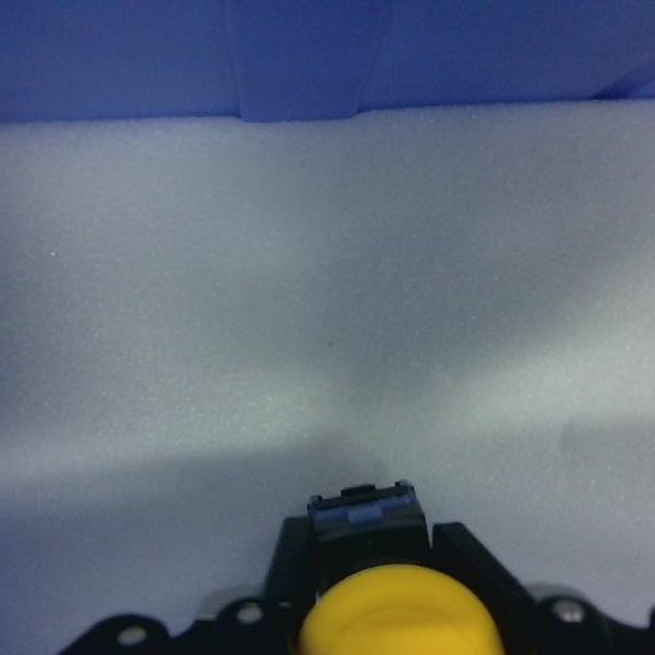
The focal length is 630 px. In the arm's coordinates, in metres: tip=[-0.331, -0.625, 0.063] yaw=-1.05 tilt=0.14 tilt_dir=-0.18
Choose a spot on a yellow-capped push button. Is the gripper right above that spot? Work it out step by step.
Yellow-capped push button: pixel (397, 621)
Spot straight below the gripper: (357, 514)
Error right in the image ≈ -0.004 m
Error up in the image ≈ 0.008 m, ignoring height (the point only appears below the landing spot because of the viewpoint)
Image right, in the arm's axes = (cos(yaw), sin(yaw)) = (cos(-1.05), sin(-1.05)) = (0.498, -0.867)
Image up, in the arm's axes = (-sin(yaw), cos(yaw)) = (0.867, 0.498)
Move = error right · image right + error up · image up = -0.004 · (0.498, -0.867) + 0.008 · (0.867, 0.498) = (0.005, 0.007) m
New position = tip + move = (-0.331, -0.625) + (0.005, 0.007) = (-0.326, -0.618) m
Distance to move = √(0.005² + 0.007²) = 0.009 m
Lined up (within 0.02 m)? 0.009 < 0.02, so yes
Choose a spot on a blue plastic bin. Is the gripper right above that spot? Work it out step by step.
Blue plastic bin: pixel (298, 53)
Spot straight below the gripper: (357, 514)
Error right in the image ≈ -0.017 m
Error up in the image ≈ 0.121 m
Image right, in the arm's axes = (cos(yaw), sin(yaw)) = (cos(-1.05), sin(-1.05)) = (0.498, -0.867)
Image up, in the arm's axes = (-sin(yaw), cos(yaw)) = (0.867, 0.498)
Move = error right · image right + error up · image up = -0.017 · (0.498, -0.867) + 0.121 · (0.867, 0.498) = (0.096, 0.075) m
New position = tip + move = (-0.331, -0.625) + (0.096, 0.075) = (-0.235, -0.550) m
Distance to move = √(0.096² + 0.075²) = 0.122 m
Lined up (within 0.02 m)? 0.122 ≥ 0.02, so no
